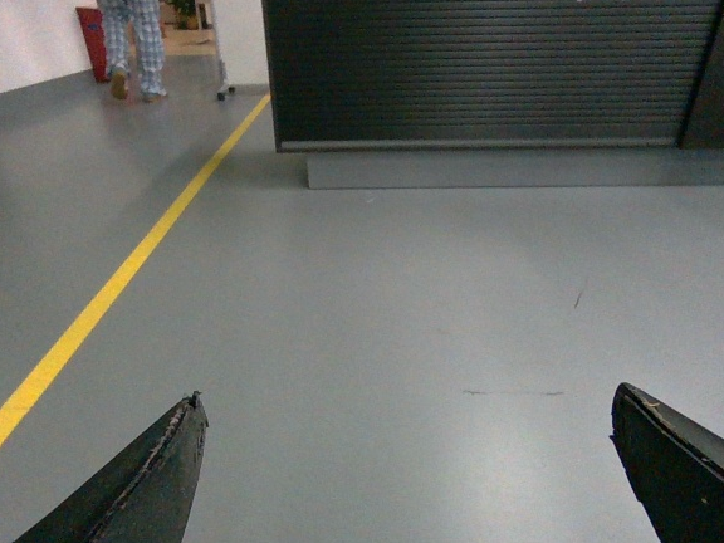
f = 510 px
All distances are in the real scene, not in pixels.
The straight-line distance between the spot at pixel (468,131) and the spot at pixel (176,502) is 1.7 meters.
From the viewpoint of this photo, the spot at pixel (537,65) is 1.5 meters away.
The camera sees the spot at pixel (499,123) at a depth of 1.6 meters.
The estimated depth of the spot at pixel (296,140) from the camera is 1.7 meters.
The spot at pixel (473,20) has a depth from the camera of 1.5 meters.
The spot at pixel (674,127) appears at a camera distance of 1.6 meters.
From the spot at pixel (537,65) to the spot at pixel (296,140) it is 0.8 meters.
